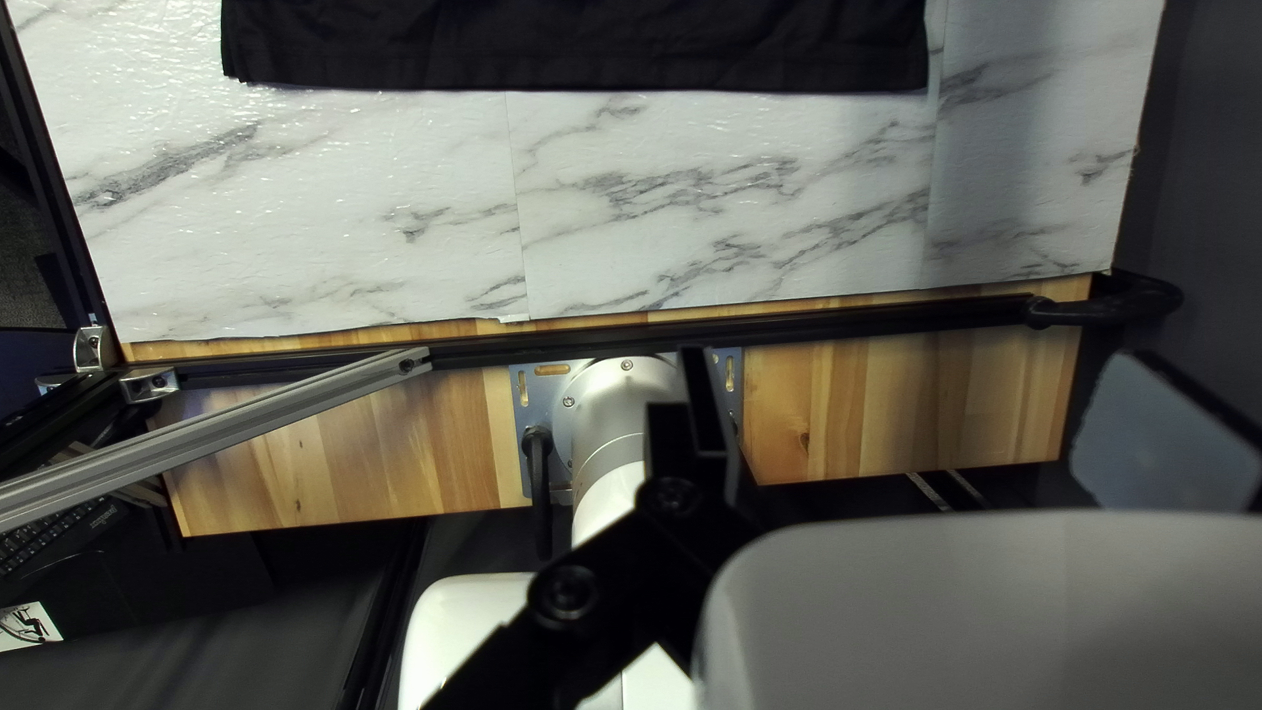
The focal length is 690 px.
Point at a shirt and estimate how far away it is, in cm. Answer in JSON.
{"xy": [579, 47], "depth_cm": 46.8}
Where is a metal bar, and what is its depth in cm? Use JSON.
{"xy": [224, 433], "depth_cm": 42.6}
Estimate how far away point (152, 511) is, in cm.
57.7
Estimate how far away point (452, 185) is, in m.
0.494
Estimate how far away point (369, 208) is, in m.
0.497
